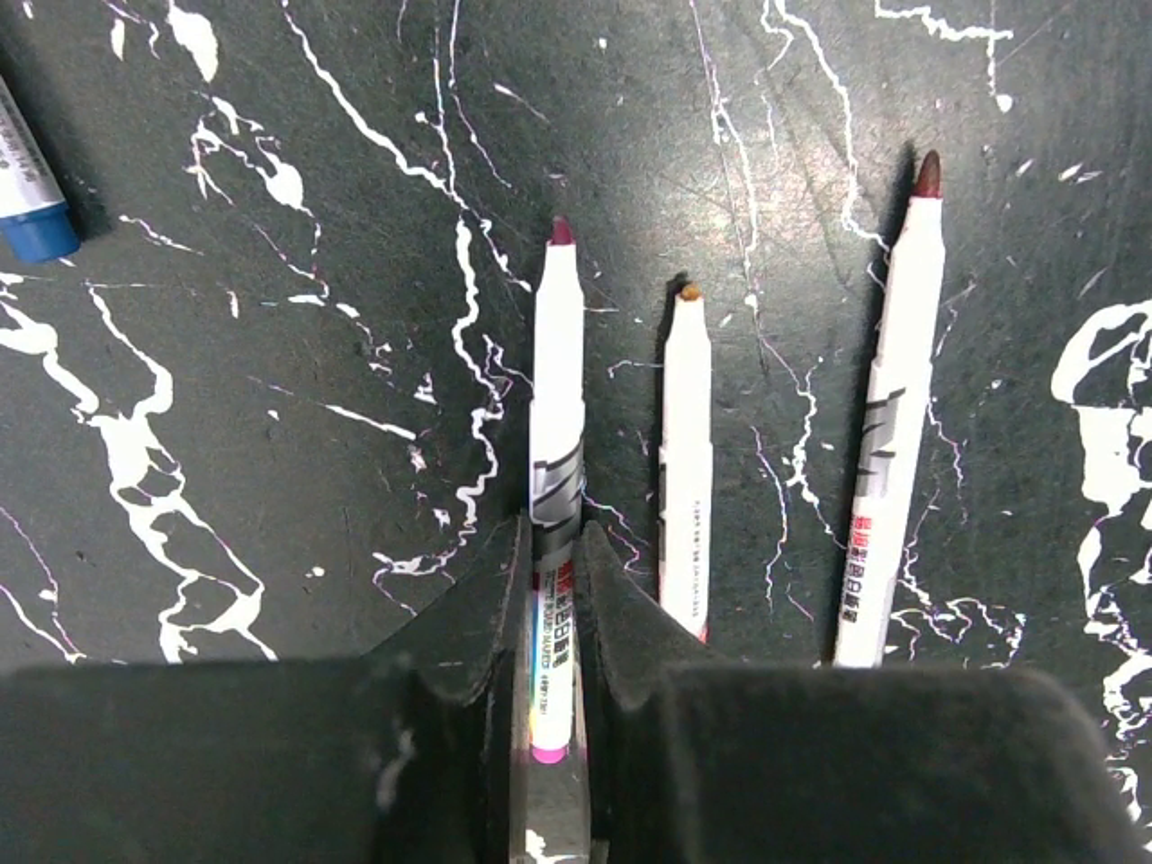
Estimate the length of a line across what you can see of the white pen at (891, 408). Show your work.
Actual size ~ 1.0 cm
Opposite edges: (866, 405), (924, 413)
Apparent size = sqrt((924 - 866)**2 + (413 - 405)**2) = 59 px
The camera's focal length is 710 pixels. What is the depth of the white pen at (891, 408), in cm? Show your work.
Distance = focal length * actual size / apparent size = 710 * 1.0 / 59 = 12.0 cm
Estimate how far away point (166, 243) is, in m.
0.116
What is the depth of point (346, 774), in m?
0.031
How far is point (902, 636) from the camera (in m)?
0.169
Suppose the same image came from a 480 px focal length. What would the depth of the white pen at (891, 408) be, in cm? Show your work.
Distance = focal length * actual size / apparent size = 480 * 1.0 / 59 = 8.1 cm
